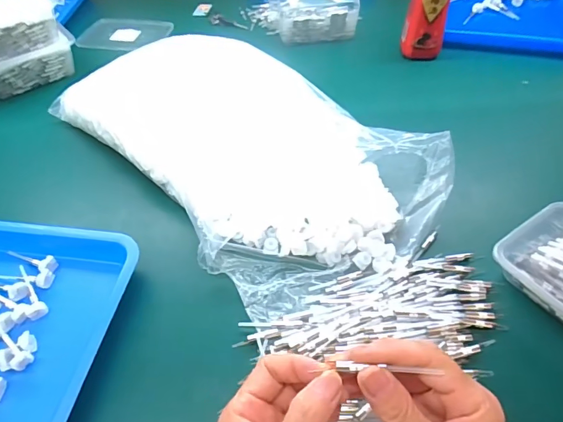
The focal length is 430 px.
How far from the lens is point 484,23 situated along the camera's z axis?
81.7 cm

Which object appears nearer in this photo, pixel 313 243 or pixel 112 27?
pixel 313 243

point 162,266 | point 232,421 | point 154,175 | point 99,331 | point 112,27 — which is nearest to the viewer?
point 232,421

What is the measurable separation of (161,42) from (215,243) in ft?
1.17

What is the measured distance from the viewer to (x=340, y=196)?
0.50 m

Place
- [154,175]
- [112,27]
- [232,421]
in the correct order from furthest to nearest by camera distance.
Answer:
[112,27] > [154,175] > [232,421]

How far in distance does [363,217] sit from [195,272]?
7.53 inches

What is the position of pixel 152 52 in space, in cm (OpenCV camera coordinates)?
(-18.7, -22.9, 61.1)

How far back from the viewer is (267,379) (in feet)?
0.86

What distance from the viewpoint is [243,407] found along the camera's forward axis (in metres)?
0.25

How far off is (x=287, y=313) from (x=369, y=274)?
95mm

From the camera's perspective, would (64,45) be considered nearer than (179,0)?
Yes

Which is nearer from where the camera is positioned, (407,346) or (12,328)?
(407,346)

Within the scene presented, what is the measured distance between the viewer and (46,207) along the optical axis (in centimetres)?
55.9

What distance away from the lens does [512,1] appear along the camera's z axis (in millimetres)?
875

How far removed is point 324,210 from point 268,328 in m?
0.15

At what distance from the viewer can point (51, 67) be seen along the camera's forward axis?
2.304 feet

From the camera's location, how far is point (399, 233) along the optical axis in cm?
47.7

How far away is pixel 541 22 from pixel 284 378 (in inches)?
33.62

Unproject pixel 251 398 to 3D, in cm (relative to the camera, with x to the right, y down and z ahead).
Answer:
(-1.8, 11.2, 25.4)

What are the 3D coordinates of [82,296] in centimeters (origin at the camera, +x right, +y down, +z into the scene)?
(-19.9, 8.6, 42.1)

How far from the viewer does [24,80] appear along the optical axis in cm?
69.1

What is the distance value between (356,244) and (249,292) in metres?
0.12
